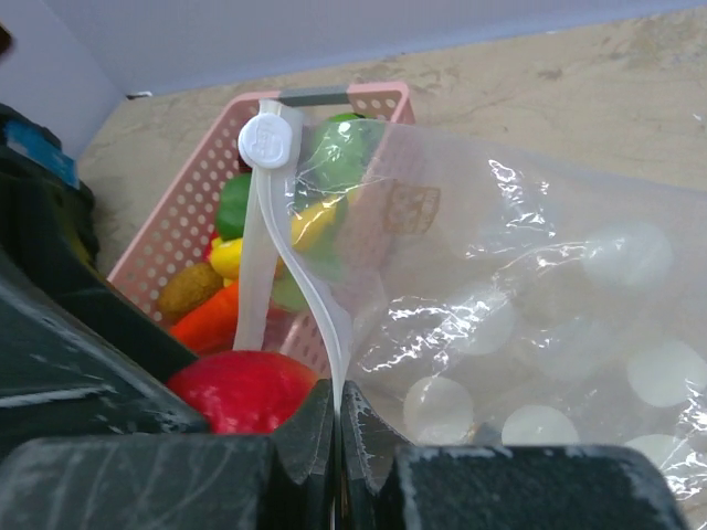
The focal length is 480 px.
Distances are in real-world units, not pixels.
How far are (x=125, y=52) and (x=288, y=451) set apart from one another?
2.793 ft

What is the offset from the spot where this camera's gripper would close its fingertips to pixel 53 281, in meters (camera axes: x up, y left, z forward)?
(0.031, 0.116, 0.045)

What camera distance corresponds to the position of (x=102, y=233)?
0.614 m

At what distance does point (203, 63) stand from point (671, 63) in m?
0.607

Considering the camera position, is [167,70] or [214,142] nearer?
[214,142]

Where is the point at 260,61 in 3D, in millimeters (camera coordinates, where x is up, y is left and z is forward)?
(292, 134, 686)

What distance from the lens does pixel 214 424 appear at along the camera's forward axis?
0.493ft

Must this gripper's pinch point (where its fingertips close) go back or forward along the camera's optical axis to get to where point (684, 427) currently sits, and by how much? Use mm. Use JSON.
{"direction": "forward", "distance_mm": 93}

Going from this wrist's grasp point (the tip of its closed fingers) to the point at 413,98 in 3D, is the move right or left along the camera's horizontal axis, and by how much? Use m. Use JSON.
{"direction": "right", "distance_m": 0.070}

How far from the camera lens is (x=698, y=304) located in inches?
10.48

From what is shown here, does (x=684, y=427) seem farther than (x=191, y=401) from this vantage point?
Yes

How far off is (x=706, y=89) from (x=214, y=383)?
44.1 cm

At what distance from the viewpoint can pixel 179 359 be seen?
0.205m

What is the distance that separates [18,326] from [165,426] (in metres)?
0.051

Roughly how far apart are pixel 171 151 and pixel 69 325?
1.890 feet

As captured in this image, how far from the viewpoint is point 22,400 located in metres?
0.134

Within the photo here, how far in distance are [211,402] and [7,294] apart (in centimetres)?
6.7

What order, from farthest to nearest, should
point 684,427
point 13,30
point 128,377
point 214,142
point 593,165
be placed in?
point 13,30
point 214,142
point 593,165
point 684,427
point 128,377

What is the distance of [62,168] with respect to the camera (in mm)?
558

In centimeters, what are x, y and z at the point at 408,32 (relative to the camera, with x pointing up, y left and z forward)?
(27.9, -6.5, 57.7)

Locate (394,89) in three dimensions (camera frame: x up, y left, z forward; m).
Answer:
(0.147, -0.034, 0.404)

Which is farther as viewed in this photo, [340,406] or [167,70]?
[167,70]

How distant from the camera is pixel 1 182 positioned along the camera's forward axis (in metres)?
0.184

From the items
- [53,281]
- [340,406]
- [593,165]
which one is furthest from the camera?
[593,165]

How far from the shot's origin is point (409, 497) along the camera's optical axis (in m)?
0.032

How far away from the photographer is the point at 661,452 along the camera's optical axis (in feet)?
0.772

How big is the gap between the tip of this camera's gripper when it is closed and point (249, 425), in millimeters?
31
